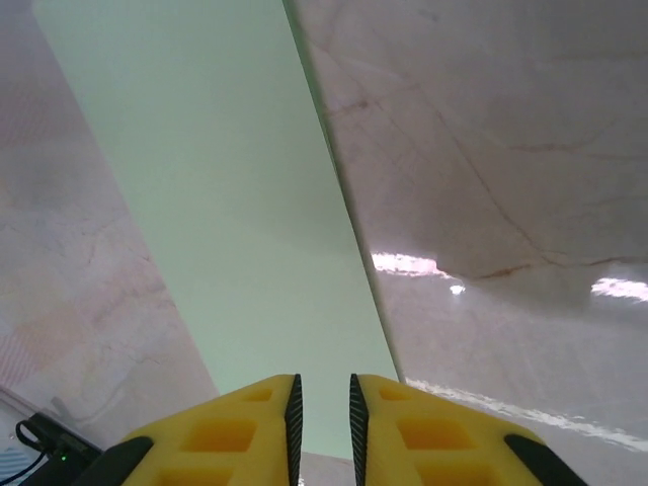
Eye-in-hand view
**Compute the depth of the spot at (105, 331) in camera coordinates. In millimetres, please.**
The spot at (105, 331) sits 246 mm from the camera.

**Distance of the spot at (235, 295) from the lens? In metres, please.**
Along the camera's viewing axis, the spot at (235, 295) is 0.16 m out.

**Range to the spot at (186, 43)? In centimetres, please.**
The distance between the lens and the spot at (186, 43) is 12 cm.

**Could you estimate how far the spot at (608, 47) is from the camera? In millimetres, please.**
From the lens, the spot at (608, 47) is about 70 mm away.

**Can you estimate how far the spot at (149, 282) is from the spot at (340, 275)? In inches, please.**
The estimated distance from the spot at (149, 282) to the spot at (340, 275) is 4 in.

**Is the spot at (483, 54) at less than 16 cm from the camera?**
Yep.

